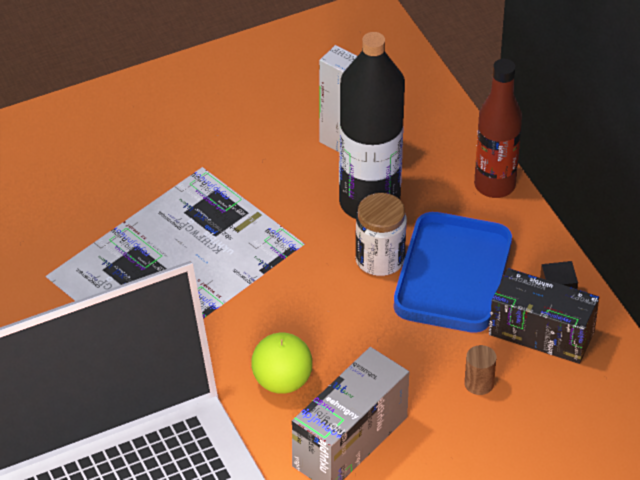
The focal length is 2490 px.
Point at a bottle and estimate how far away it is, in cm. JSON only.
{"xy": [370, 126], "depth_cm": 337.6}
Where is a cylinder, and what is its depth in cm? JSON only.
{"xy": [480, 370], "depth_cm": 327.1}
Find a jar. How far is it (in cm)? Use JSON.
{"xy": [380, 234], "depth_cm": 338.5}
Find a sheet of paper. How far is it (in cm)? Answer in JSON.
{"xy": [180, 235], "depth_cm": 350.0}
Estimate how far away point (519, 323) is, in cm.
333.5
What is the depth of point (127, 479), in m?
3.20
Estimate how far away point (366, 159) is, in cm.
342.4
